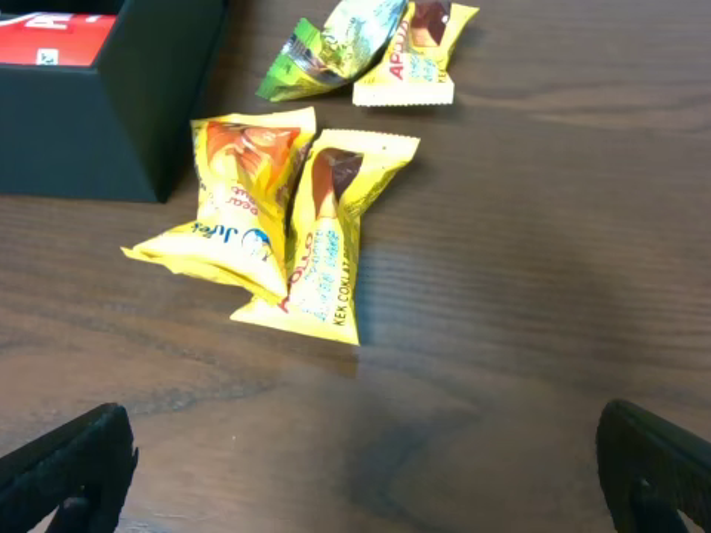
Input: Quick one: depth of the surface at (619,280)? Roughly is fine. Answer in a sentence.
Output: From the viewpoint of this photo, the surface at (619,280) is 22 centimetres away.
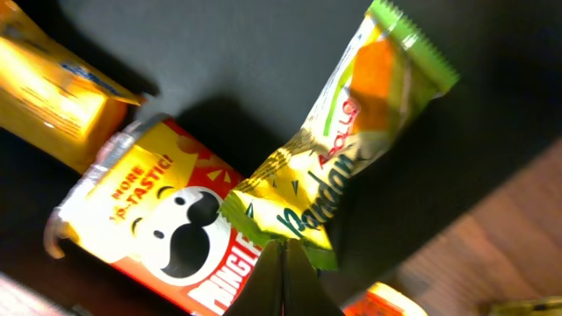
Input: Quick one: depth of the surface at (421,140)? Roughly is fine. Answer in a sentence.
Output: From the viewpoint of this photo, the surface at (421,140) is 14 centimetres away.
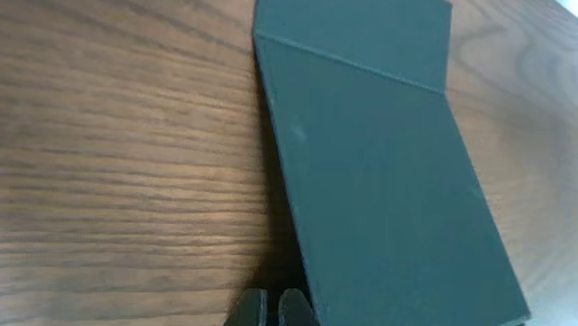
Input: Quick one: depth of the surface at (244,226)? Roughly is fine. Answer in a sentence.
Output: From the viewpoint of this photo, the surface at (244,226) is 25 centimetres away.
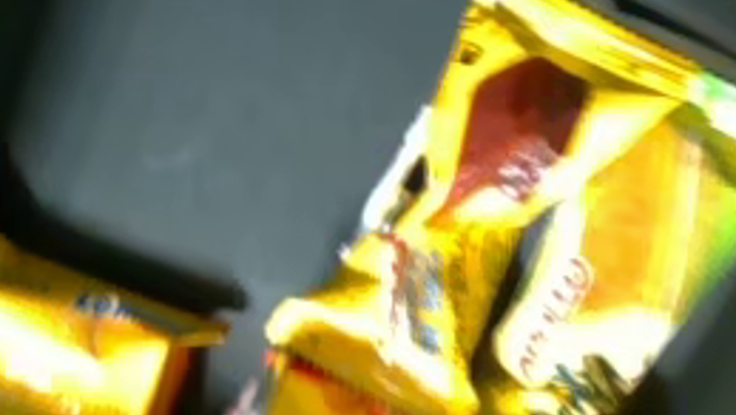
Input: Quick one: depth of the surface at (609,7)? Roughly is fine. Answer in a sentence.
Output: From the viewpoint of this photo, the surface at (609,7) is 18 centimetres away.
